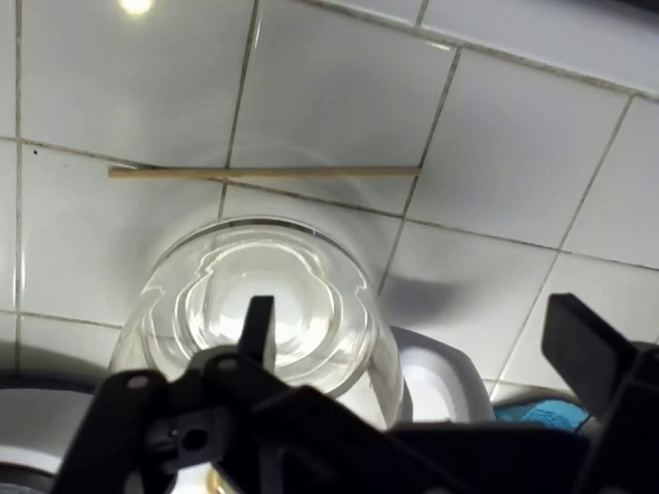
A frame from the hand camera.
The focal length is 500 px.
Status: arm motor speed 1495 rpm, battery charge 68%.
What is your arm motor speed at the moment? Your arm motor speed is 1495 rpm.
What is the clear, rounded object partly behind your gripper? It looks like a clear glass bowl or similar container.
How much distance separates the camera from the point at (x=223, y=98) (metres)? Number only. 0.274
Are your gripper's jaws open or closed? Open, spread apart
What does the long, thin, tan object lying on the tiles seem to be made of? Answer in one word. Wood
